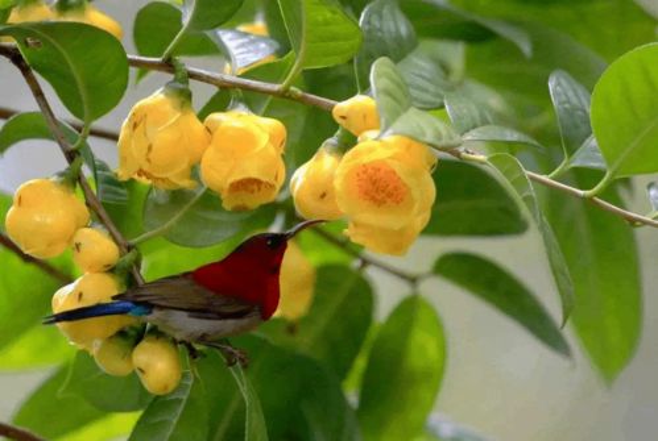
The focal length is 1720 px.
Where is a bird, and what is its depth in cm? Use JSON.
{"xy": [207, 296], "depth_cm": 68.0}
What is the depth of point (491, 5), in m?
0.877
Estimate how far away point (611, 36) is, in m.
0.911
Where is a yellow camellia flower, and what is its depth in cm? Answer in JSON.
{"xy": [385, 192], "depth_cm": 60.8}
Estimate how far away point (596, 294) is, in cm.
90.1
